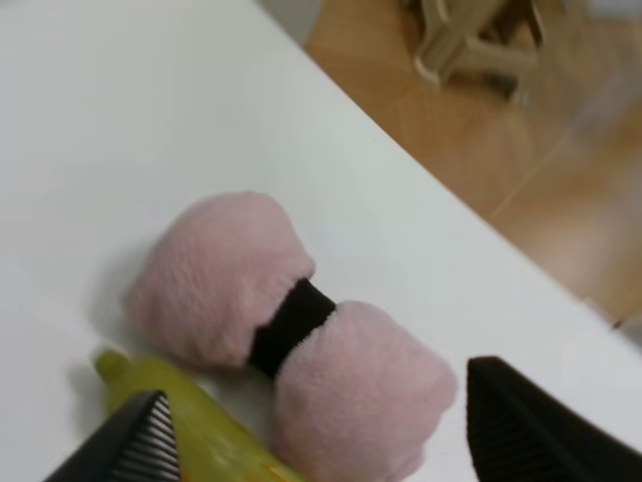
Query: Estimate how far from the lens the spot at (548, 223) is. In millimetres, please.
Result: 1558mm
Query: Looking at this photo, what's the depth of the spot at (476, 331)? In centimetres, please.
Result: 44.4cm
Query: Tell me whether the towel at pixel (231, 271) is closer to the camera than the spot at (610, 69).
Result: Yep
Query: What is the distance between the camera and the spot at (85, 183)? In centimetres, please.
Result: 36.3cm
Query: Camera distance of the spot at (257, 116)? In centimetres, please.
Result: 45.8cm
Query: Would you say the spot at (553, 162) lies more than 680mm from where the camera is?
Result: Yep
